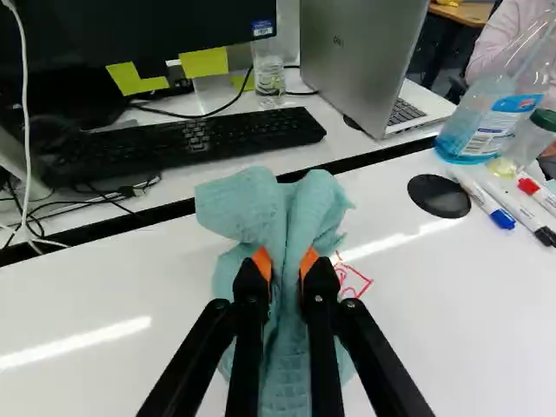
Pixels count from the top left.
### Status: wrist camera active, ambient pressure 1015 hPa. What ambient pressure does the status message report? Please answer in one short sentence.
The reported ambient pressure is 1015 hPa.

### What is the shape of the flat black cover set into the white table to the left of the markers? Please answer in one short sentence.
The black cover is round.

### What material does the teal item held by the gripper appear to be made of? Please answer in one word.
Fabric

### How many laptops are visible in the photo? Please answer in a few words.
One laptop

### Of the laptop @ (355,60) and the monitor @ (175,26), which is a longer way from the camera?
The laptop

